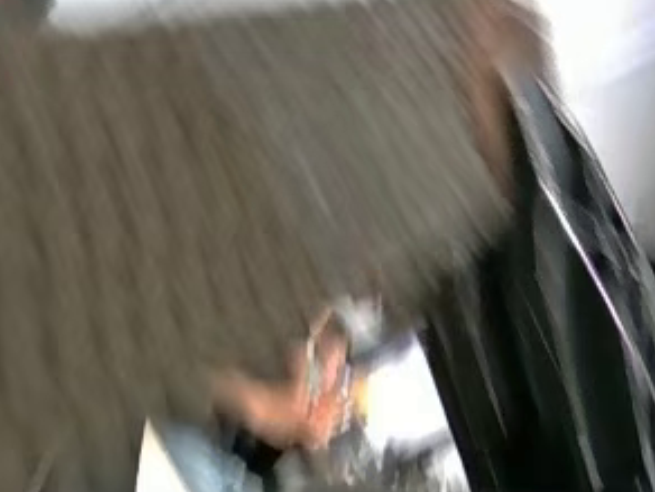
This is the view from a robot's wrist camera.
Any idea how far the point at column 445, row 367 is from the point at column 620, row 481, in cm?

2.9 cm

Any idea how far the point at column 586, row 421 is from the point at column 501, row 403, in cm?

1.2 cm

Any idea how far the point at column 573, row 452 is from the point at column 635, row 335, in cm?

1.9 cm

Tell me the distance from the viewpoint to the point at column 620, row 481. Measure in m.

0.118 m

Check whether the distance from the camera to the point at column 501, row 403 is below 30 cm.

yes

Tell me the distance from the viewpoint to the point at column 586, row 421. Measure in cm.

11.6 cm

